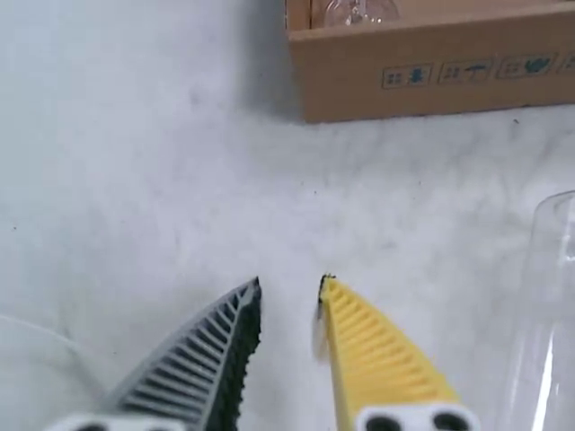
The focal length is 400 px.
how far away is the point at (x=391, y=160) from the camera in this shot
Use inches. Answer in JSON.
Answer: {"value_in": 7.0}
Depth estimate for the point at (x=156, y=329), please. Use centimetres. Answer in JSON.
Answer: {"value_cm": 17.3}
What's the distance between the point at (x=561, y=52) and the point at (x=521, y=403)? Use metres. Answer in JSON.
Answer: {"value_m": 0.124}
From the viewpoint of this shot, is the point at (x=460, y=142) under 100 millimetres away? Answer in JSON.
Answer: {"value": false}
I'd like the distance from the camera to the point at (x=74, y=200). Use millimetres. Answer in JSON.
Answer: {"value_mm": 207}
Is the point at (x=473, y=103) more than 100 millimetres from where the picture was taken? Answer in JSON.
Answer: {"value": true}
